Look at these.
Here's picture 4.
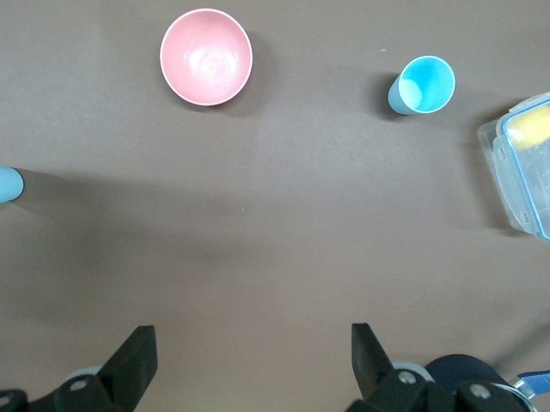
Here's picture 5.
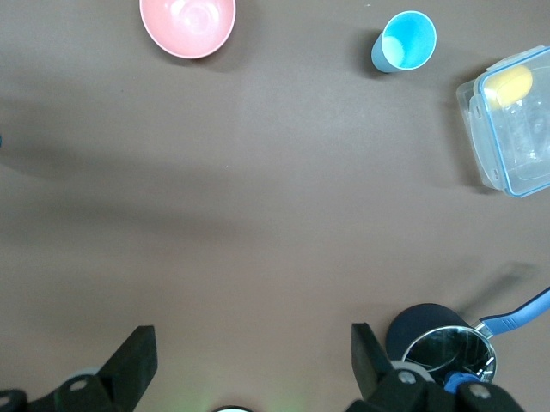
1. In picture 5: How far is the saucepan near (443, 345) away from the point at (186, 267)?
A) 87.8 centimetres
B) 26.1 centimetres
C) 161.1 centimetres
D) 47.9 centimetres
D) 47.9 centimetres
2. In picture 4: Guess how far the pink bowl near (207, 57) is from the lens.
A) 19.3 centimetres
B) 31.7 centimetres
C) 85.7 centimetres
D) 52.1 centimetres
D) 52.1 centimetres
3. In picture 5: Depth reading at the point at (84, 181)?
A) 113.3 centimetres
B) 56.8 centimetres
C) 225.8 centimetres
B) 56.8 centimetres
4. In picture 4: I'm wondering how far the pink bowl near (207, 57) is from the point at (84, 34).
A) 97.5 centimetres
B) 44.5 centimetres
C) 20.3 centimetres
C) 20.3 centimetres
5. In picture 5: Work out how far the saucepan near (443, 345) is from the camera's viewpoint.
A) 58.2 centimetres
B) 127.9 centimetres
A) 58.2 centimetres
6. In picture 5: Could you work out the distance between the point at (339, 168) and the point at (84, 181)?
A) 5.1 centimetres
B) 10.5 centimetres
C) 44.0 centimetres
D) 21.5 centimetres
C) 44.0 centimetres
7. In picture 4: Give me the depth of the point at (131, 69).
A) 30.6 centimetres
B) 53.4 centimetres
B) 53.4 centimetres
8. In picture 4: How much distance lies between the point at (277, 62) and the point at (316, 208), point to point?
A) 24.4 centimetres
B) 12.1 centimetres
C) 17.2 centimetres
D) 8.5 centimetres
A) 24.4 centimetres
